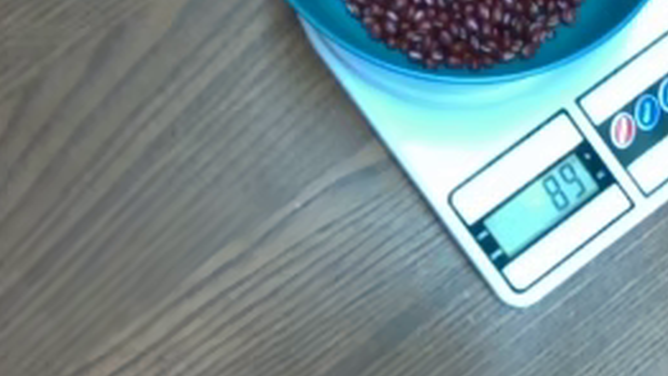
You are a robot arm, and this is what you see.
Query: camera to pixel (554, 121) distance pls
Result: 36cm
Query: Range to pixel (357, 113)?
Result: 40cm
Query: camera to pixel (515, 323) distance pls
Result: 37cm
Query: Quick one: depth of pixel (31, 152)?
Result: 42cm
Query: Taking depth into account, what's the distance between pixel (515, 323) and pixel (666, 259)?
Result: 8cm
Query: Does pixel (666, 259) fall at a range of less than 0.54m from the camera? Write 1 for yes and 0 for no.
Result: 1
